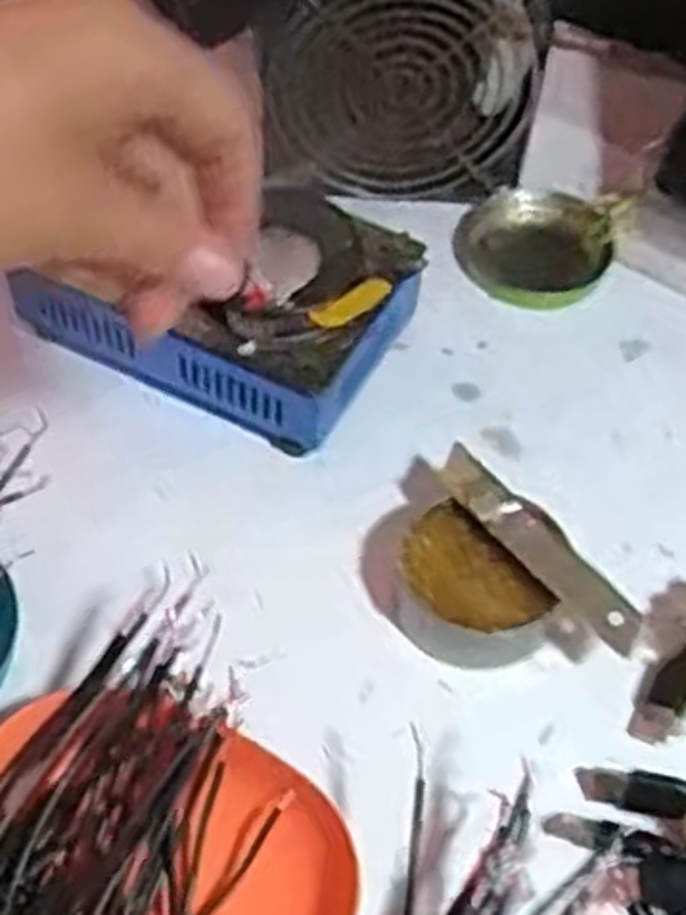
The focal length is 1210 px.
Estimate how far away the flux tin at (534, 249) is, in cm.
54.5
